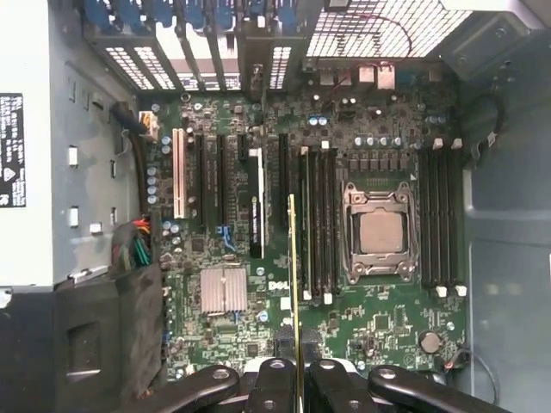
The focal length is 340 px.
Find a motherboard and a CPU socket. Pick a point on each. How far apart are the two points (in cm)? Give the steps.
Motherboard: at (366, 161), depth ~ 34.2 cm
CPU socket: at (380, 247), depth ~ 34.1 cm
Gap in the image plane ~ 8.7 cm
Depth gap = 34.2 - 34.1 = 0.1 cm
Straight-line distance = sqrt(gap in the image plane**2 + depth gap**2) = sqrt(8.7**2 + 0.1**2) = 8.7 cm
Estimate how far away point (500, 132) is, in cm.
30.2
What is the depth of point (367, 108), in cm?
34.7
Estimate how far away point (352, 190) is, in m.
0.346
